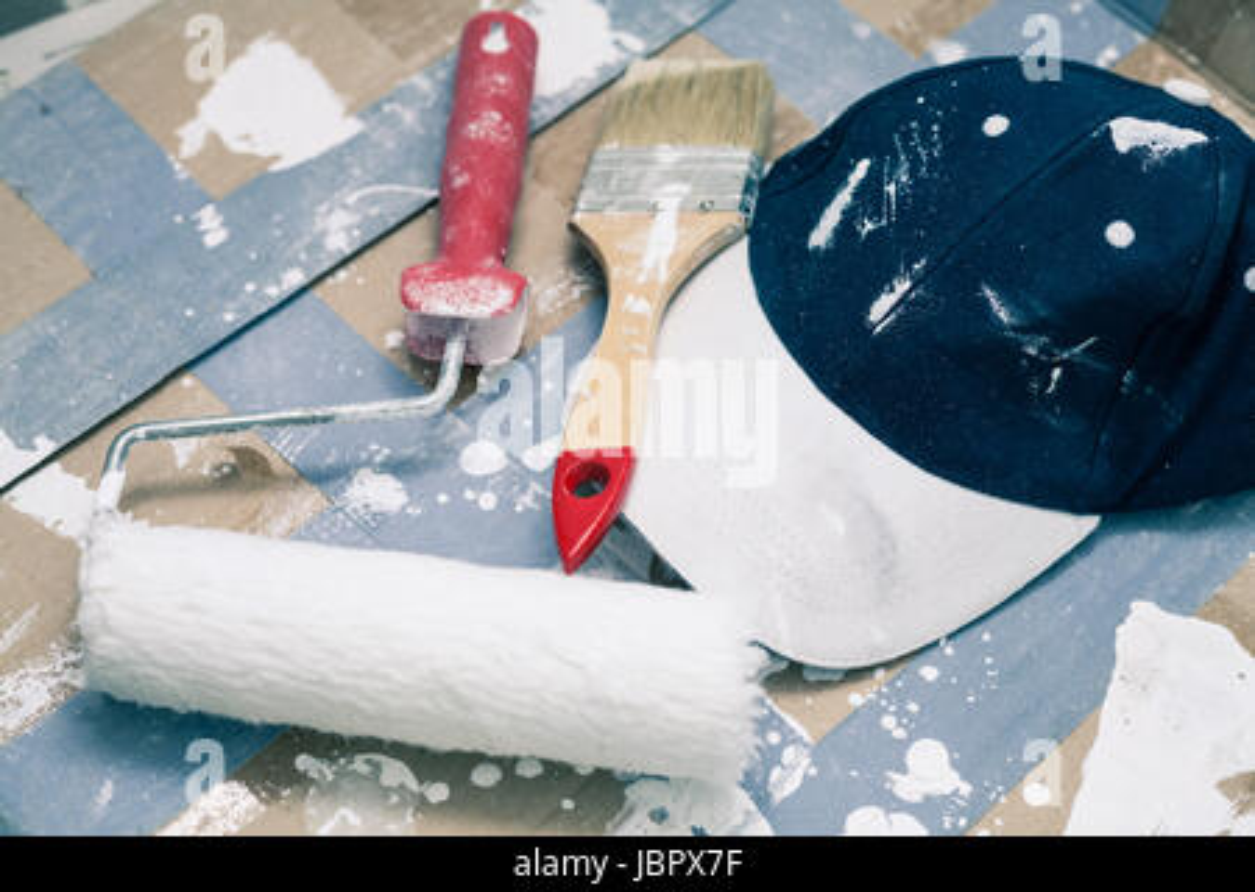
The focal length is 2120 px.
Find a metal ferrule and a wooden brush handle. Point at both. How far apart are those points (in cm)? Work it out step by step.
Metal ferrule: pixel (670, 179), depth ≈ 74.8 cm
Wooden brush handle: pixel (637, 313), depth ≈ 72.8 cm
Difference across the image ≈ 5.0 cm
Depth difference = 74.8 - 72.8 = 2.0 cm
Distance = √(difference across the image² + depth difference²) = √(5.0² + 2.0²) = 5.4 cm
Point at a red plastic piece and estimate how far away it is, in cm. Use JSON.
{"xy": [478, 196], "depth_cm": 73.2}
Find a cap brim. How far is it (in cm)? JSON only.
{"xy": [821, 508], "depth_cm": 70.9}
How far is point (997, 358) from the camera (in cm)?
71.0
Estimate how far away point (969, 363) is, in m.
0.713
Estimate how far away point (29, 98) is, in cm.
78.9
